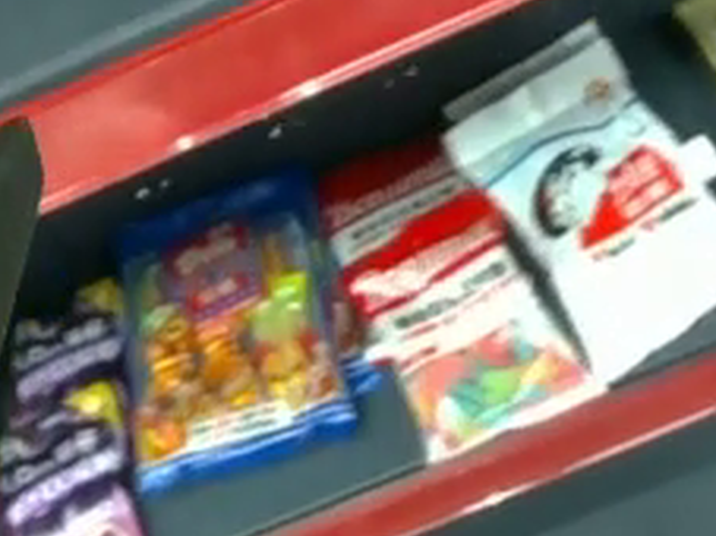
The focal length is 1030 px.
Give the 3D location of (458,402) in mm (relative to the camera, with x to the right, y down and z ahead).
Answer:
(67, 89, 702)

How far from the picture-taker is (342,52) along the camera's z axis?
1.234 feet

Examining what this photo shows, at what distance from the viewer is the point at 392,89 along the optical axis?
0.823 m

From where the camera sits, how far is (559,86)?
2.480 ft

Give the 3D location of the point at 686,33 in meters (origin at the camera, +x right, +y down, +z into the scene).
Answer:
(0.259, -0.185, 0.812)

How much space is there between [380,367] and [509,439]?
106 millimetres

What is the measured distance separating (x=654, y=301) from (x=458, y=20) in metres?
0.372

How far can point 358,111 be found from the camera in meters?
0.831

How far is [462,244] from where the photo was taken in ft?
2.383

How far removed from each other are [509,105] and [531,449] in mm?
244

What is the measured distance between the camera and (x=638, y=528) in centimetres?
102.0

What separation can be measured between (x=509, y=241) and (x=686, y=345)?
0.139 meters

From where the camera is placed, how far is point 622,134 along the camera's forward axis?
0.728 metres

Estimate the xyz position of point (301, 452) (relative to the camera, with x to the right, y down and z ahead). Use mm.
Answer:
(-39, 127, 730)

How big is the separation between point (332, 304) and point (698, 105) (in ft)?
1.020

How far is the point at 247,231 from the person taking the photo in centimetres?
80.8

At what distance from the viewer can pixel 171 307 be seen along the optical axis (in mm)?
793

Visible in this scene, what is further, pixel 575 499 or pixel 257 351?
pixel 575 499

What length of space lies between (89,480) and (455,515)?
0.865 feet

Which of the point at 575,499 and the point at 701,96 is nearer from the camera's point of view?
the point at 701,96

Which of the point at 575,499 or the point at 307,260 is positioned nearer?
the point at 307,260
